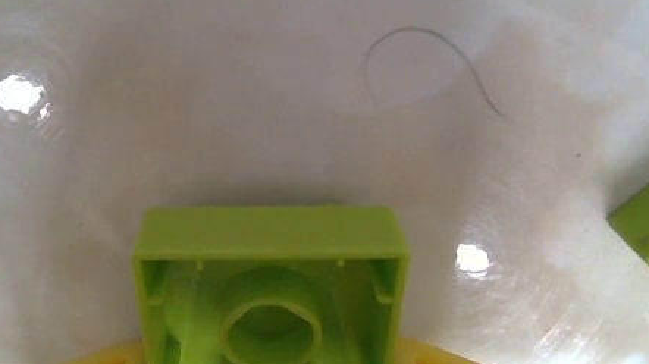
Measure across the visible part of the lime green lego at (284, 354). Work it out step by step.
Physical span ~ 3.1 cm
Edge pixels: (147, 354), (392, 354)
Span in pixels = 392 - 147 = 245 px
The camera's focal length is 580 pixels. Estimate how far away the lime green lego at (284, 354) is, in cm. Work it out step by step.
Depth = focal length * physical span / span in pixels = 580 * 3.1 / 245 = 7.3 cm
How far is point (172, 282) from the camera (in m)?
0.074
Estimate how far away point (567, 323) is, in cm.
9.3
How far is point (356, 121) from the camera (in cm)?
7.4
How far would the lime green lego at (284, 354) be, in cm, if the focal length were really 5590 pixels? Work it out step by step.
Depth = focal length * physical span / span in pixels = 5590 * 3.1 / 245 = 70.7 cm
